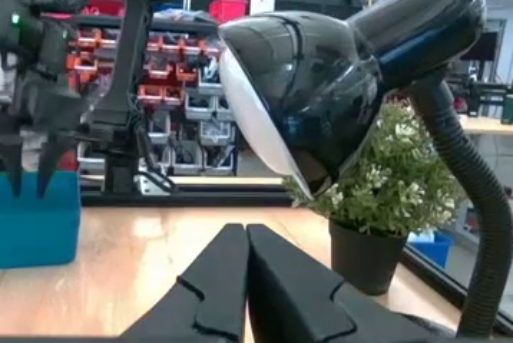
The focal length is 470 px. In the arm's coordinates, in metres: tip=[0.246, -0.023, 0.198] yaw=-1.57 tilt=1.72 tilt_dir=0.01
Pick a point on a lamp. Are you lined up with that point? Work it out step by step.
Lamp: at (314, 66)
Where the gripper would land if lowered straight down: below the picture
Offset right in the picture ≈ 0.055 m
Offset up in the picture ≈ 0.178 m
Picture right, in the arm's axes = (cos(yaw), sin(yaw)) = (cos(-1.57), sin(-1.57)) = (0.001, -1.000)
Picture up, in the arm's axes = (-sin(yaw), cos(yaw)) = (1.000, 0.001)
Move = offset right × picture right + offset up × picture up = 0.055 × (0.001, -1.000) + 0.178 × (1.000, 0.001) = (0.178, -0.055) m
Target = tip + move = (0.246, -0.023) + (0.178, -0.055) = (0.424, -0.078) m
Length of the move = √(0.178² + (-0.055)²) = 0.186 m
Lined up (within 0.02 m)? 0.186 ≥ 0.02, so no
